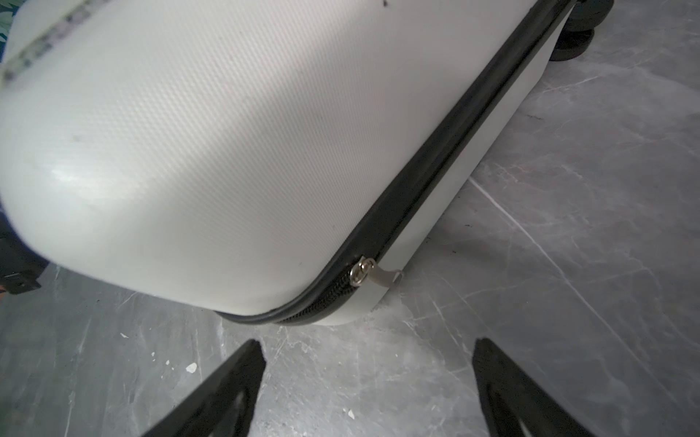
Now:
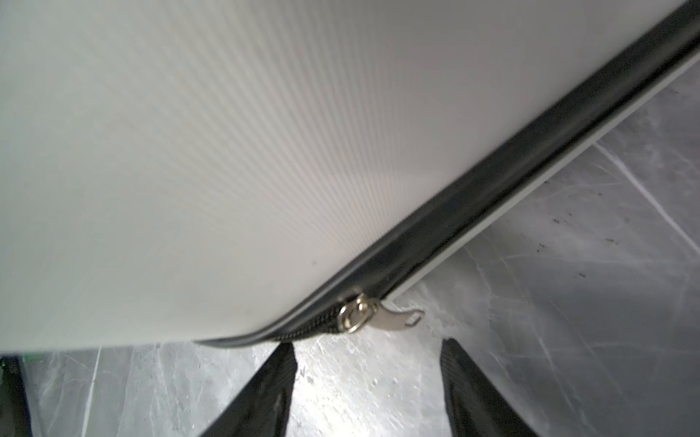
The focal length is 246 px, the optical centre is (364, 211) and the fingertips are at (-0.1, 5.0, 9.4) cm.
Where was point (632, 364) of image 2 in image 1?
[488, 302]
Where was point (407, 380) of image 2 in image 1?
[349, 360]
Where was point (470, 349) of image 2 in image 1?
[390, 323]
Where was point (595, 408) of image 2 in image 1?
[470, 339]
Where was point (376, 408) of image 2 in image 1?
[327, 389]
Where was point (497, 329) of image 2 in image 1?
[406, 303]
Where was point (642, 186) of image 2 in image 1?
[481, 188]
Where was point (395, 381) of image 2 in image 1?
[339, 364]
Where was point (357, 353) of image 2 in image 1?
[310, 351]
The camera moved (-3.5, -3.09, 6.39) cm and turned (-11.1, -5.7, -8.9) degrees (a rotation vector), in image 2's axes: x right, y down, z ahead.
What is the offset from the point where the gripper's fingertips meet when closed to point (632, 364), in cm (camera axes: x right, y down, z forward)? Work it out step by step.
In image 1: (488, 302)
Lens distortion: small
Corrected for the turn = (488, 302) rotated by (11.1, 5.7, 8.9) degrees = (500, 274)
Shift in x = 500 - 632 = -132 px
Pixels from centre = 500 - 364 = 136 px
Depth = (focal length × move right - pixels from centre × move ahead) / shift = (246 × (-3.5) - 136 × 6.39) / (-132) = (-861 - 869.04) / (-132) = -1730.04 / (-132) = 13.1 cm
Right of the camera ≈ 14.4 cm
Down from the camera ≈ 7.8 cm
Offset = (right, down, depth) - fingertips = (14.4, 7.8, 13.1) - (-0.1, 5.0, 9.4) = (14.5, 2.8, 3.7) cm
Between the fingers? no
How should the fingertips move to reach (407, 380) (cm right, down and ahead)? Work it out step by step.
In image 1: (349, 360)
Lens distortion: small
Corrected for the turn = (349, 360) rotated by (11.1, 5.7, 8.9) degrees = (356, 299)
Shift in y = 299 - 380 = -81 px
Pixels from centre = 299 - 211 = 88 px
Depth = (focal length × move down - pixels from centre × move ahead) / shift = (246 × (-3.09) - 88 × 6.39) / (-81) = (-760.14 - 562.32) / (-81) = -1322.46 / (-81) = 16.3 cm
Right of the camera ≈ 2.8 cm
Down from the camera ≈ 10.6 cm
Offset = (right, down, depth) - fingertips = (2.8, 10.6, 16.3) - (-0.1, 5.0, 9.4) = (2.9, 5.6, 6.9) cm
Between the fingers? no
